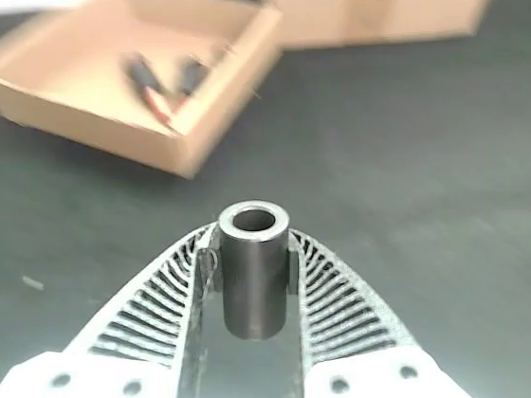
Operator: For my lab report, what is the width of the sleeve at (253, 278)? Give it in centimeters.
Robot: 2 cm
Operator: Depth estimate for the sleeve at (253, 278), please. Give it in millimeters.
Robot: 120 mm
